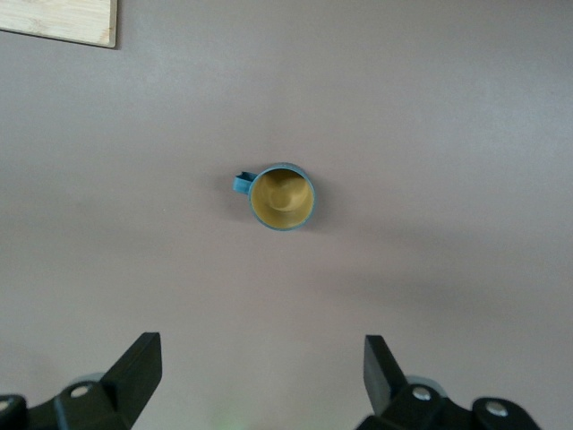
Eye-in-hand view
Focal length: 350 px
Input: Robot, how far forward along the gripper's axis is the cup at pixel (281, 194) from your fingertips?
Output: 37.1 centimetres
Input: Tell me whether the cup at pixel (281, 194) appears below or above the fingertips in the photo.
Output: above
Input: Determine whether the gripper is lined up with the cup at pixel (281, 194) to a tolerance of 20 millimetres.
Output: no
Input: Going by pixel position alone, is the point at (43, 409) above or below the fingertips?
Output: below
